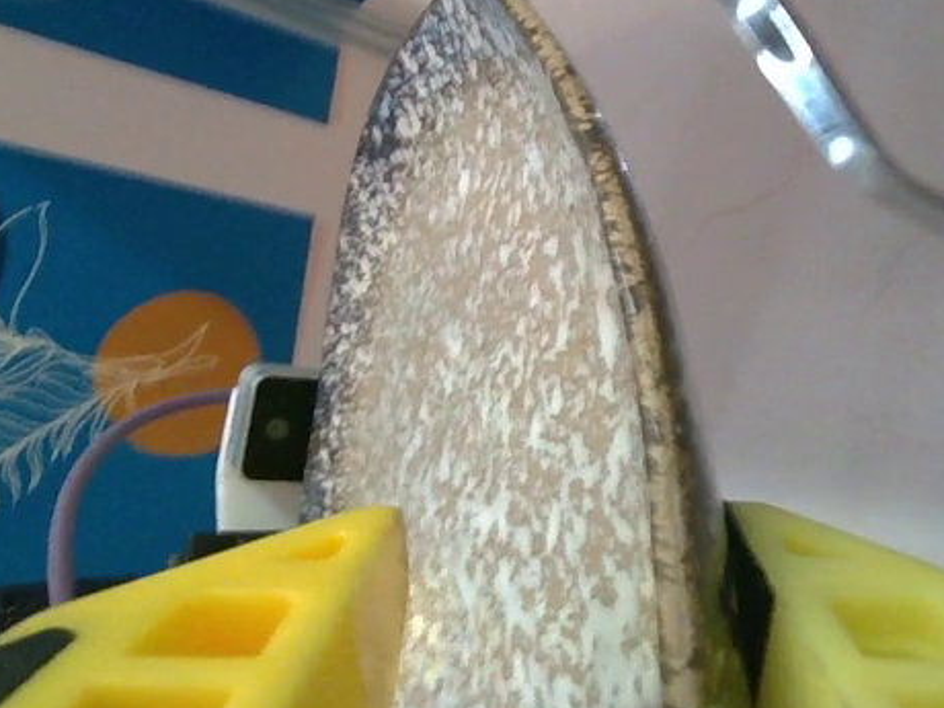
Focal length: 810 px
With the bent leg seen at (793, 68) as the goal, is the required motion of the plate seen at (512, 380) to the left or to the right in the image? Right.
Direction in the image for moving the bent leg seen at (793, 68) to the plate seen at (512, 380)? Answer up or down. Down.
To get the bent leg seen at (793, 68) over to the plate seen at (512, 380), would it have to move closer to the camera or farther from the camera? Closer.
